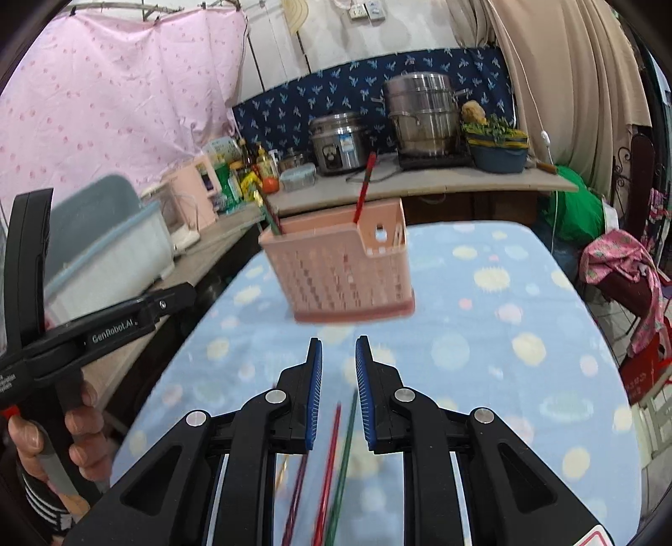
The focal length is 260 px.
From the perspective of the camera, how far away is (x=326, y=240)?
0.989 ft

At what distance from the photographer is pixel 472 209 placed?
2.637ft

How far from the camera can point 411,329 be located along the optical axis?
0.327 m

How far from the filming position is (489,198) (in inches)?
30.04

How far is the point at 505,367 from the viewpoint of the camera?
9.35 inches

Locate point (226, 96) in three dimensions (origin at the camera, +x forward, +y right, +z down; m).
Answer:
(1.021, -0.589, -0.979)

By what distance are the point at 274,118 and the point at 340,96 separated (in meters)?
0.374

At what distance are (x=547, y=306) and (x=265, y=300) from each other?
47.7cm

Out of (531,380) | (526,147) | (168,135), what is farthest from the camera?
(168,135)

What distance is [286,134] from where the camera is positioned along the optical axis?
1.219m

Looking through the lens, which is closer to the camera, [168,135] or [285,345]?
[285,345]

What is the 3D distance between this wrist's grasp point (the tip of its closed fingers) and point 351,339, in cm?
21.8

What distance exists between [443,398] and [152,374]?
809mm

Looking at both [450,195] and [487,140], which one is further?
[450,195]

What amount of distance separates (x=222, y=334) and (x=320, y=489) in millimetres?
316

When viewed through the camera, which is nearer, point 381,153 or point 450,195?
point 450,195

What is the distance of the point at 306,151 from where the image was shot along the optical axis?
1179 millimetres

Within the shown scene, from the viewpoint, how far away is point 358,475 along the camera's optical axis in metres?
0.195

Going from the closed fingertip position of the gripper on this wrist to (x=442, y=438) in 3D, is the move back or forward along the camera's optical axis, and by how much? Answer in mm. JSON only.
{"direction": "back", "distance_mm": 72}

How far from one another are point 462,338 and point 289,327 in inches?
9.94

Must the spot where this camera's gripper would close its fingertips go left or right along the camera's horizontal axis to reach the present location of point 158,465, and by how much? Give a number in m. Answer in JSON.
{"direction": "left", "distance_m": 0.049}

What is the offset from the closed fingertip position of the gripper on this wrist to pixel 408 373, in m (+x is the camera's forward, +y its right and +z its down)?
(0.147, 0.079, 0.067)

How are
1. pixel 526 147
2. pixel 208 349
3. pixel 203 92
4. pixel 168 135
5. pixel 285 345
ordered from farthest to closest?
pixel 203 92
pixel 168 135
pixel 526 147
pixel 208 349
pixel 285 345

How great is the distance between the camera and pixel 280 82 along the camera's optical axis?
3.600 ft

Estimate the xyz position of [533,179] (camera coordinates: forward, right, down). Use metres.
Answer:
(0.621, 0.636, -0.333)

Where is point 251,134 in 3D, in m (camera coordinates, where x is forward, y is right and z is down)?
(1.234, -0.482, -0.828)

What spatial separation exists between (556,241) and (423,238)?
2.405 ft
